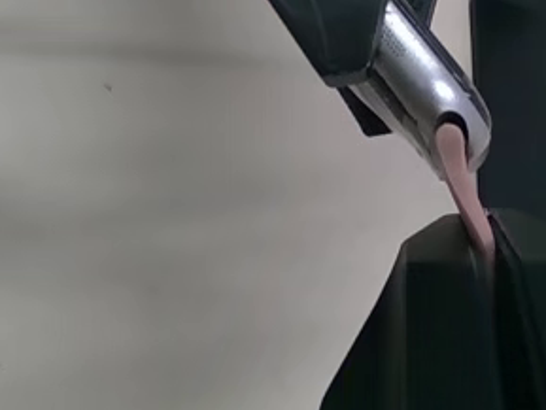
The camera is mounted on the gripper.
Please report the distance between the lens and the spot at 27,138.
6.7 inches

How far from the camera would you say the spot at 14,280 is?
6.4 inches

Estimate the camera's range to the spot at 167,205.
7.0 inches

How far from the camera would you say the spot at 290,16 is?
3.2 inches

